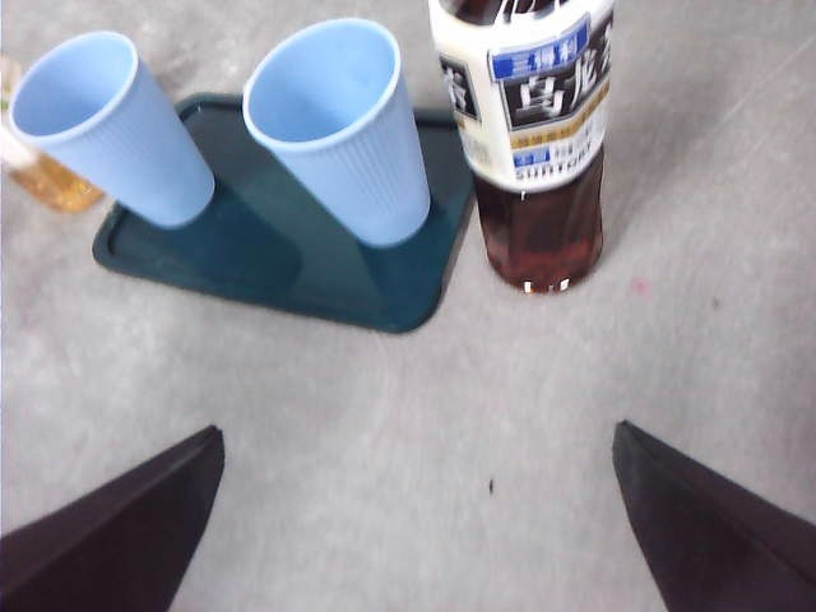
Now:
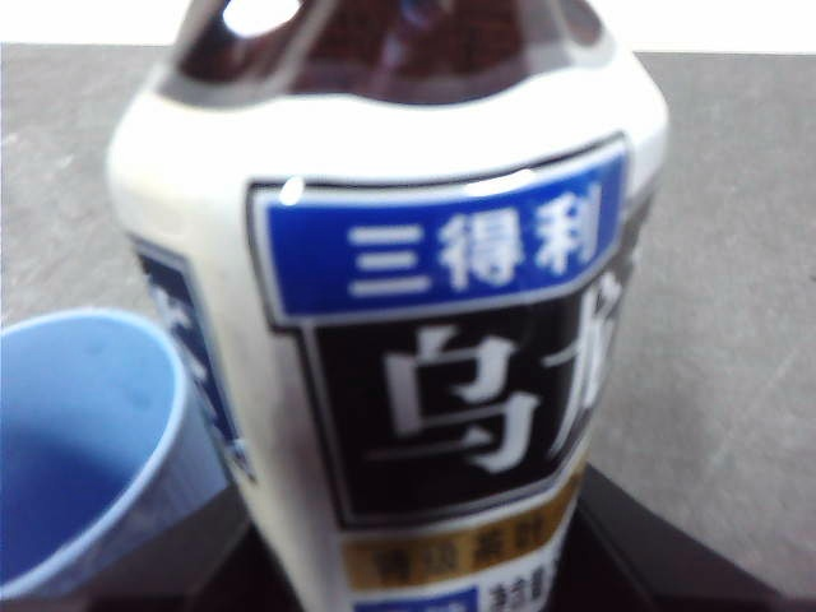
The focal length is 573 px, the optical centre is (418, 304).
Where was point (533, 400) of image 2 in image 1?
moved
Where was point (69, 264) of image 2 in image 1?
[259, 21]
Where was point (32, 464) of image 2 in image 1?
[307, 120]
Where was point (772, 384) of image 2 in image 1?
[790, 60]
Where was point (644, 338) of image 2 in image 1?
[699, 34]
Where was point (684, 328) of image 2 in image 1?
[733, 23]
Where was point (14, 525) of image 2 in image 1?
hidden
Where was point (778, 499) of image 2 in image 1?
[769, 134]
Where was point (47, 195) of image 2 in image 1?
out of view
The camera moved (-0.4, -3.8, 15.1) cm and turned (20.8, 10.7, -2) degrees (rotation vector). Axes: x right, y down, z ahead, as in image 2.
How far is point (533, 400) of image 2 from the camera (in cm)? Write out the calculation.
In image 1: it moved, so can't triangulate
Depth by eye ≈ 5.8 cm
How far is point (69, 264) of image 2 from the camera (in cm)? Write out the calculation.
In image 1: (259, 21)
Lens distortion: small
With the camera's turn undone = (259, 21) rotated by (-20.8, -10.7, 2) degrees = (166, 232)
Disparity in x = 166 - 69 = 97 px
Pixels from centre = 166 - 418 = -252 px
Depth = (focal length * move right - pixels from centre * move ahead) / disparity = (573 * (-0.4) - (-252) * 15.1) / 97 = (-229.2 - (-3805.2)) / 97 = 3576 / 97 = 36.9 cm
